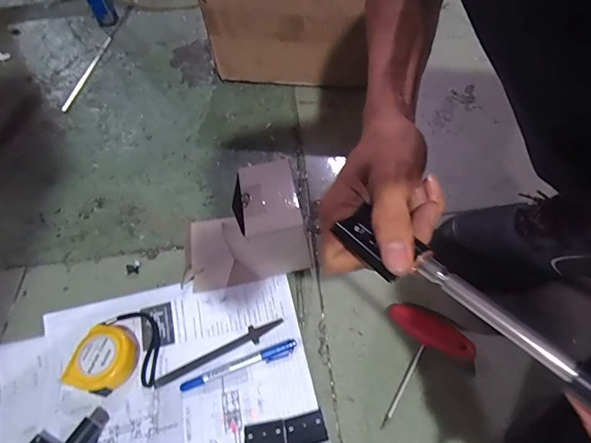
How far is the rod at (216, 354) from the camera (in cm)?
44.6
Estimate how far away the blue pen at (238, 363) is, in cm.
42.3
